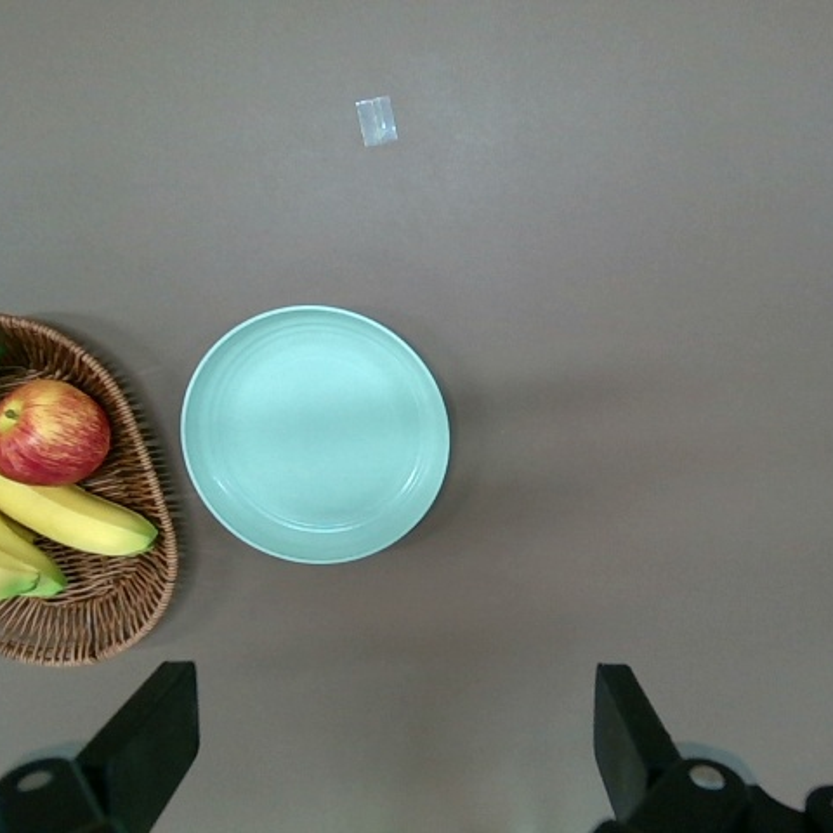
**Question:** For someone looking through this camera's viewfinder, is the apple on their right or left?
**Answer:** Left

**Question:** If you covered the half of the photo that doesn't show the apple, which half would stay visible, left or right?
**Answer:** Left

